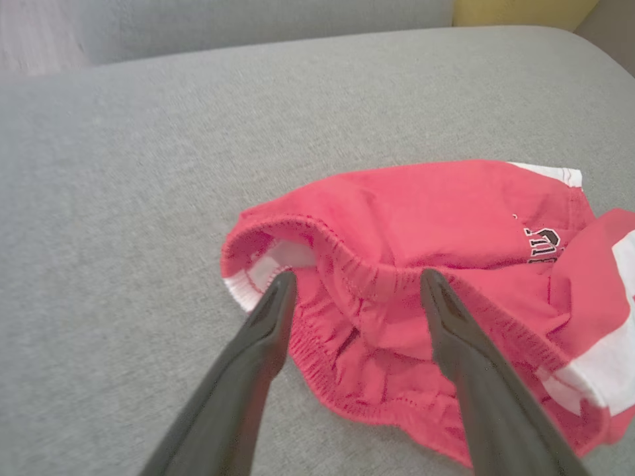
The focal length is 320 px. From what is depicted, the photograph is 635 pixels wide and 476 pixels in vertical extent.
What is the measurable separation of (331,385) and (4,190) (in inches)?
7.93

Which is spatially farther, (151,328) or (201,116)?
(201,116)

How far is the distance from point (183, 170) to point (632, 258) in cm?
28.7

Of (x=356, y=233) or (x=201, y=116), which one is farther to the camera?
(x=201, y=116)

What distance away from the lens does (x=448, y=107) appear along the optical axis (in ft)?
0.926

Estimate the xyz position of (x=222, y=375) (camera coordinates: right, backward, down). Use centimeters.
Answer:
(-2.0, -7.0, 2.9)

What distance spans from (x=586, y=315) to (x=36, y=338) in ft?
0.856

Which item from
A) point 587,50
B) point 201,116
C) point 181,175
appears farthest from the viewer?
point 587,50

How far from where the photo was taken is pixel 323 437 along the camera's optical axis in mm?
147

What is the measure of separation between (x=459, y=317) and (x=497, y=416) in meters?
0.027

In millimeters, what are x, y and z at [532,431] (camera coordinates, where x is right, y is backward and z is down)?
(38, -51, 35)

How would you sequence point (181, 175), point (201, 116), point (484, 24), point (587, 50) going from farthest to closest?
point (484, 24)
point (587, 50)
point (201, 116)
point (181, 175)

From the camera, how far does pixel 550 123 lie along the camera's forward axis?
1.002ft

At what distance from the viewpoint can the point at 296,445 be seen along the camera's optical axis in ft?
0.473

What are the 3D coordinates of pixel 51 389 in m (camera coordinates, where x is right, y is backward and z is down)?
(-0.112, -0.142, 0.064)

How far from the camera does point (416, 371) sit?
5.90 inches

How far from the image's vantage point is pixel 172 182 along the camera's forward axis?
7.89 inches

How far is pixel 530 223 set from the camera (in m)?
0.207

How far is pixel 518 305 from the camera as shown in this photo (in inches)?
5.95

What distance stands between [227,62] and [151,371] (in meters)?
0.237

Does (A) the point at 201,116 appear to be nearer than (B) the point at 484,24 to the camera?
Yes

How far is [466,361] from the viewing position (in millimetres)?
69

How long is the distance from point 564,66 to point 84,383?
57.2 cm
